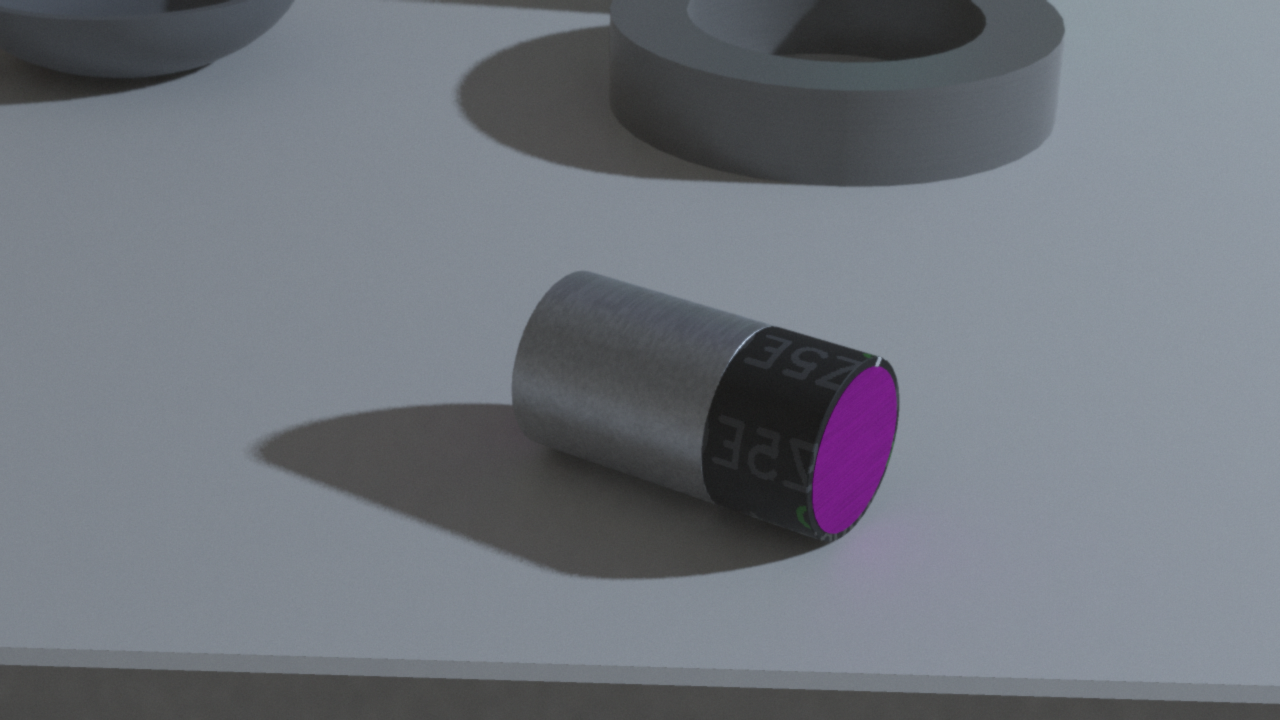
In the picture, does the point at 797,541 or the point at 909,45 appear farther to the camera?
the point at 909,45

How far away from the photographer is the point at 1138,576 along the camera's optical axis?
0.381m

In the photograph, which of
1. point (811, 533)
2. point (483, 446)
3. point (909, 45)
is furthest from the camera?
point (909, 45)

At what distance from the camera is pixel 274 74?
59.6 centimetres

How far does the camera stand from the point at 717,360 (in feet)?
1.255

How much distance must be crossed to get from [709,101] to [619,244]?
0.054m

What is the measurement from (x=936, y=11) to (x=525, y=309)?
184 millimetres

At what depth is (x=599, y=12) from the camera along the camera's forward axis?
2.124ft

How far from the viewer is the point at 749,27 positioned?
1.998ft

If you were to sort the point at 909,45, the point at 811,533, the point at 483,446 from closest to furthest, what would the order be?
the point at 811,533
the point at 483,446
the point at 909,45

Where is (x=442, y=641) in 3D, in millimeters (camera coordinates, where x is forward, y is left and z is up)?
(360, 32, -45)

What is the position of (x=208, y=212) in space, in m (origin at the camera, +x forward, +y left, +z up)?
(0.513, 0.098, 0.034)

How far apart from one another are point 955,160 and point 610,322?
16.9 centimetres

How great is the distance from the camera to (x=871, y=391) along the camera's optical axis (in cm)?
38.3

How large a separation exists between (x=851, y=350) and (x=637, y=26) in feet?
0.654

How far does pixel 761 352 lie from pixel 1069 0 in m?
0.321

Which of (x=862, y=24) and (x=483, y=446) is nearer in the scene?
(x=483, y=446)

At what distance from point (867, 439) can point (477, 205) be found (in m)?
0.160

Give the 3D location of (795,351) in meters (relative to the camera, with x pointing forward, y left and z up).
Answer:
(0.381, -0.026, 0.001)

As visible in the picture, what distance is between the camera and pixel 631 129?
0.561 m

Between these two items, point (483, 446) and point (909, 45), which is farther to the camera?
point (909, 45)

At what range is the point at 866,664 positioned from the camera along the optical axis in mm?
356

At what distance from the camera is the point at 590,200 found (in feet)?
1.716
